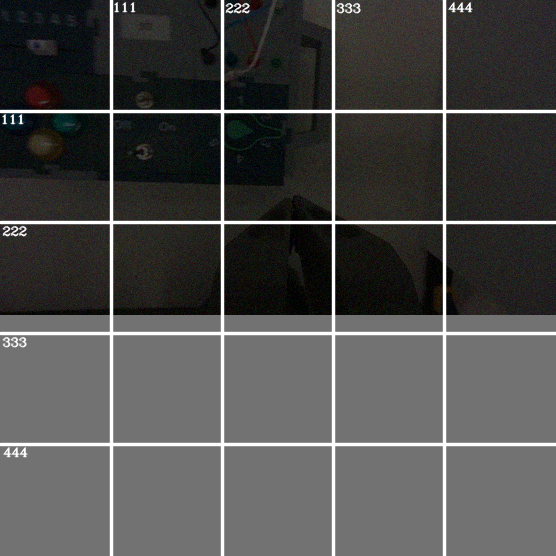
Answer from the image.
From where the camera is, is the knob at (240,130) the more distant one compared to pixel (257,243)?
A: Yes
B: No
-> A
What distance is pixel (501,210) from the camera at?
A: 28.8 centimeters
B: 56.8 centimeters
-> A
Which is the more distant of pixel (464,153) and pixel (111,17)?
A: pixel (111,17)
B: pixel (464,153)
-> B
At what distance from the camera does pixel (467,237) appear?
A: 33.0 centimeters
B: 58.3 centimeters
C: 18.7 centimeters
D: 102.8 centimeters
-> A
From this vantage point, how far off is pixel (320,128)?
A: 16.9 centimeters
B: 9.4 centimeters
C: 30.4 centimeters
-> C
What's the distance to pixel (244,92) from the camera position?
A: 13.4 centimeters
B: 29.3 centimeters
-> B
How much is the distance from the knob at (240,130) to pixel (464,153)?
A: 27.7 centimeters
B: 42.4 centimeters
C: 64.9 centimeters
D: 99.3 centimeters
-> A
